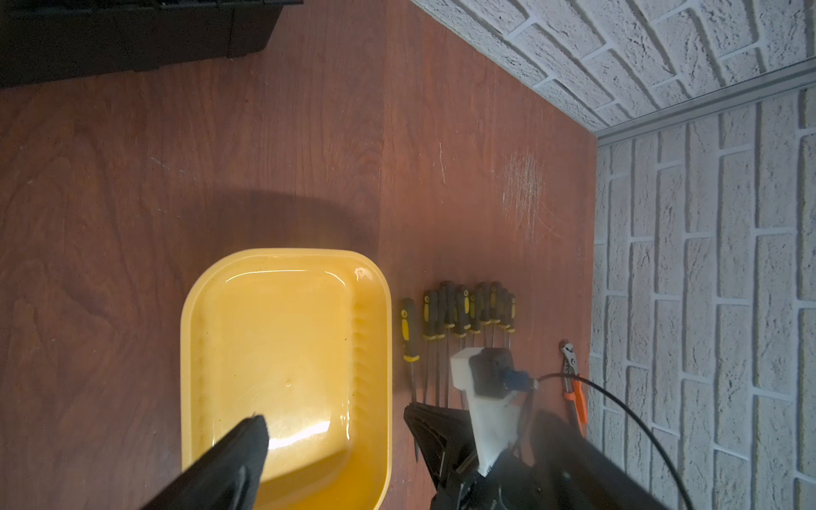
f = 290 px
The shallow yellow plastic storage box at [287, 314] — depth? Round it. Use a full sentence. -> In camera coordinates, the shallow yellow plastic storage box at [287, 314] has a depth of 28 centimeters.
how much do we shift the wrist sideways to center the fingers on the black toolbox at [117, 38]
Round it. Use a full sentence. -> The left/right displacement of the black toolbox at [117, 38] relative to the tool tip is 18 centimeters to the left.
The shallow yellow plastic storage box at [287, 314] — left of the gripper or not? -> yes
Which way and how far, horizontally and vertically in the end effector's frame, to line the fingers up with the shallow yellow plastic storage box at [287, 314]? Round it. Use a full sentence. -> The alignment correction needed for the shallow yellow plastic storage box at [287, 314] in the gripper frame is 11 centimeters to the left and 8 centimeters down.
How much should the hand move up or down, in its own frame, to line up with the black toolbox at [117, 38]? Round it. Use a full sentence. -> The up/down offset of the black toolbox at [117, 38] from the tool axis, in the gripper frame, is 12 centimeters up.
